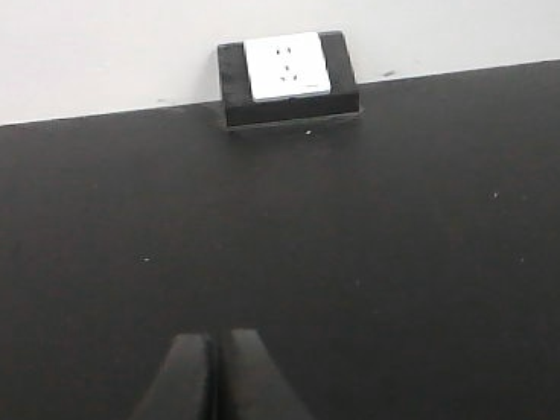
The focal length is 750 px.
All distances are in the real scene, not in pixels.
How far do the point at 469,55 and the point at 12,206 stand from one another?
553 millimetres

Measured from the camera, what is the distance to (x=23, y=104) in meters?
0.854

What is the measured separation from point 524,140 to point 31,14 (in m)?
0.532

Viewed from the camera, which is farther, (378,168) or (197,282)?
(378,168)

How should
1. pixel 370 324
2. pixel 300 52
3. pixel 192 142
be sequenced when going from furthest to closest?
pixel 300 52
pixel 192 142
pixel 370 324

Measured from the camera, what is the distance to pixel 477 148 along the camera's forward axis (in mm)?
722

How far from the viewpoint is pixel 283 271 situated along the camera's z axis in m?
0.554

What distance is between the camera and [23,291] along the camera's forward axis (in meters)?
0.549

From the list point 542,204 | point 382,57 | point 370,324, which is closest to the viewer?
point 370,324

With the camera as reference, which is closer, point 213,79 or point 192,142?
point 192,142

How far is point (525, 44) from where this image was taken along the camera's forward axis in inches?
35.95

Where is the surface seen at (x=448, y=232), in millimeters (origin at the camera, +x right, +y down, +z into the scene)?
(128, 17, 592)

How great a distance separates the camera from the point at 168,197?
0.672m

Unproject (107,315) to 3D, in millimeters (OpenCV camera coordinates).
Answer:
(-121, 74, 518)

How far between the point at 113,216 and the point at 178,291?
0.139 m

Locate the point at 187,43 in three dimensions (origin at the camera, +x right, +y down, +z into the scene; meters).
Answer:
(-0.105, -0.192, 0.851)

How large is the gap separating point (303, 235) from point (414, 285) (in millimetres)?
106

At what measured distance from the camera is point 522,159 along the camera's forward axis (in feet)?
2.284

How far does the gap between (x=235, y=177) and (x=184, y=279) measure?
0.173 meters

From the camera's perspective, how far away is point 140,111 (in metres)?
0.867

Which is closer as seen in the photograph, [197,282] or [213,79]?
[197,282]

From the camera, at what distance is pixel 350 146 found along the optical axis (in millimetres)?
745

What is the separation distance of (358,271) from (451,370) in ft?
0.387
